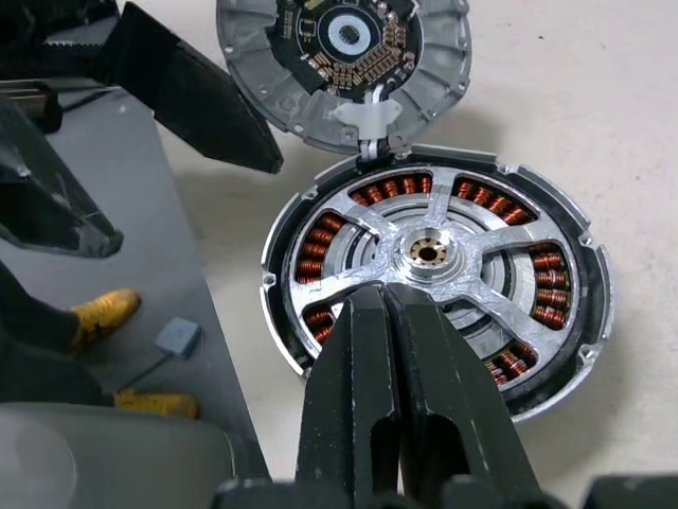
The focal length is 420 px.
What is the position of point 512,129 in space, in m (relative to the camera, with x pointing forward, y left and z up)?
(0.186, -0.080, 0.057)

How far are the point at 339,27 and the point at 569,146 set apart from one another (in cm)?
11.0

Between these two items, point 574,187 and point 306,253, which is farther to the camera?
point 574,187

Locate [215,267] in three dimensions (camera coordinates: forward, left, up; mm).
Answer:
(164, 46, -4)

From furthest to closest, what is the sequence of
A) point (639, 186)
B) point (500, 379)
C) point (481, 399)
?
point (639, 186) → point (500, 379) → point (481, 399)

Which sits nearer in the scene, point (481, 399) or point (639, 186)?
point (481, 399)

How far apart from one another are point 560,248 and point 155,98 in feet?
0.458

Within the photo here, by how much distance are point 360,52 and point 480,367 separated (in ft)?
0.373

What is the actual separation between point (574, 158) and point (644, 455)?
0.373ft

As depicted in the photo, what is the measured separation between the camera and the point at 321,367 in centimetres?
7.0

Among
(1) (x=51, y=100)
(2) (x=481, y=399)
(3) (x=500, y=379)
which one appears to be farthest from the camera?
(1) (x=51, y=100)

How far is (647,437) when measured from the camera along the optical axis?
0.116m

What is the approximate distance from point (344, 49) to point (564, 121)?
111 mm

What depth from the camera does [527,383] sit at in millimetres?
104

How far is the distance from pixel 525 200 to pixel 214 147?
104mm

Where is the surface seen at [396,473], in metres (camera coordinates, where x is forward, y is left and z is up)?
(0.063, -0.010, -0.033)

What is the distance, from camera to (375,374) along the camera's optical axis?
0.065 meters

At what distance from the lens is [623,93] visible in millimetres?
192

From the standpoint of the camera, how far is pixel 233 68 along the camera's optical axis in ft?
0.430

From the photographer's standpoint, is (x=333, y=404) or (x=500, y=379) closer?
(x=333, y=404)

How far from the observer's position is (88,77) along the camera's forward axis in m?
0.135

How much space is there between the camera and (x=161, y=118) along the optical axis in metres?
0.146

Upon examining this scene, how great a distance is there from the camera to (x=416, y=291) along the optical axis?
9.6 cm
